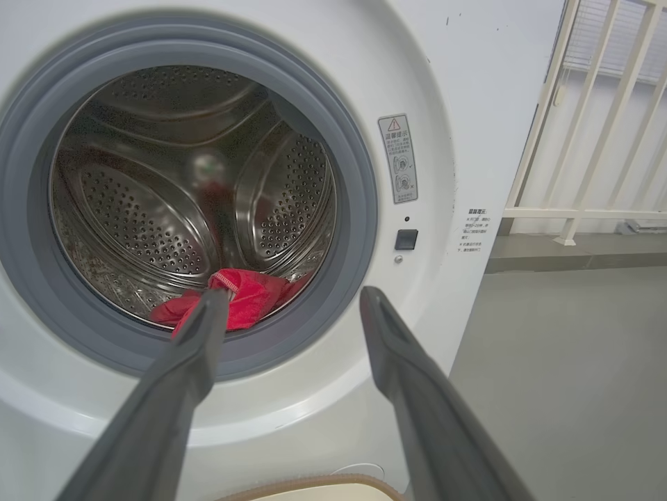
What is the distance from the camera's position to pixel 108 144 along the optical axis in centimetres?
47.7

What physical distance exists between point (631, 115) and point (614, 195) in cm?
34.6

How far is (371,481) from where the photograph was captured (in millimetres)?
436

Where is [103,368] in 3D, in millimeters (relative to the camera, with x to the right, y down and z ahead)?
(-222, 115, 306)

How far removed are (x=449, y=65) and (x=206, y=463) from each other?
1.521ft

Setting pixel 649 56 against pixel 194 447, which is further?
pixel 649 56

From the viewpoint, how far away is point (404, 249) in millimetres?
357

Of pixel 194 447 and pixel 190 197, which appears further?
pixel 190 197

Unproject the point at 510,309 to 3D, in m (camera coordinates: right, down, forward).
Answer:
(0.547, 0.186, 1.136)

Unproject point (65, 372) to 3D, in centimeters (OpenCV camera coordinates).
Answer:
(-25.2, 11.6, 29.4)

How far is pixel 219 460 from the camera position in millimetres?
381

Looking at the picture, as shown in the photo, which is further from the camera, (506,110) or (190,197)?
(190,197)

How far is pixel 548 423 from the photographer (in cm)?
74.4

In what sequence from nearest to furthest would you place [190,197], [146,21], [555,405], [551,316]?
1. [146,21]
2. [190,197]
3. [555,405]
4. [551,316]

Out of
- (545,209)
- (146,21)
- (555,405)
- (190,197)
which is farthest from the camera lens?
(545,209)

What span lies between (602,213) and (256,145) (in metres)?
1.711

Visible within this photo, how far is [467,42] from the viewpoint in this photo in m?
0.271

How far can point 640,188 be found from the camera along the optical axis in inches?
65.57

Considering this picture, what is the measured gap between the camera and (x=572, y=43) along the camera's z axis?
1249 mm

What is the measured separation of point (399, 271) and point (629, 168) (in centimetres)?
173.6

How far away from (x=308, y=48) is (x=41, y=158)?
217mm

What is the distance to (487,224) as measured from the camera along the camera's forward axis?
13.90 inches

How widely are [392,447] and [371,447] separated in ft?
0.107
